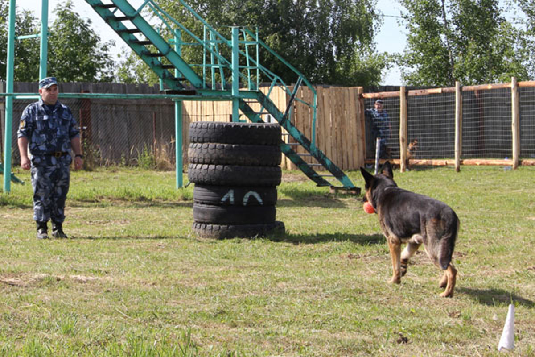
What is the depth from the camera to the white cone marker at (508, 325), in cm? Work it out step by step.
Edge pixels: (512, 303), (505, 350)
Real size parallel to the image plane ~ 28.7 cm
Apparent size = sqrt((512 - 505)**2 + (350 - 303)**2) = 48 px
Focal length ~ 750 px
Distance from the camera = focal length * real size / apparent size = 750 * 28.7 / 48 = 448.4 cm
